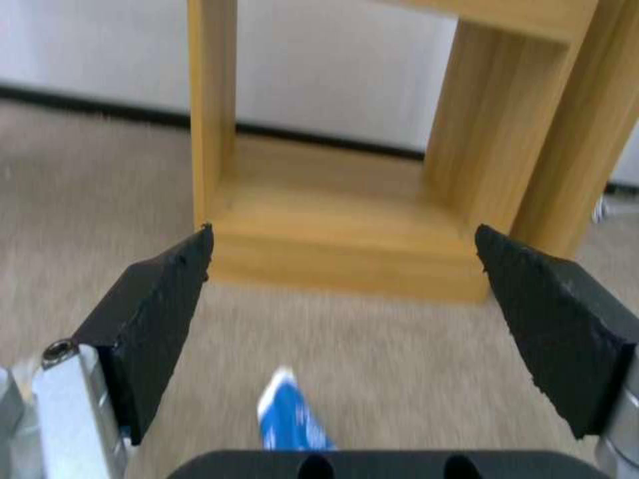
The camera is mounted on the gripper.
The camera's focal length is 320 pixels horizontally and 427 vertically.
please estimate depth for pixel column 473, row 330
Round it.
57 cm
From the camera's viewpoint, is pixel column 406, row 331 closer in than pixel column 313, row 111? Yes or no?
yes
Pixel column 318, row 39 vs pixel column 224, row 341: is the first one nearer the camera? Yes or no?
no
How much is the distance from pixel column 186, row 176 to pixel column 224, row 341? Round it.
42 cm
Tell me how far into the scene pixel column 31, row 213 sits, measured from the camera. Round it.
57 cm
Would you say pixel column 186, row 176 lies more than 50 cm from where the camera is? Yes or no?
yes
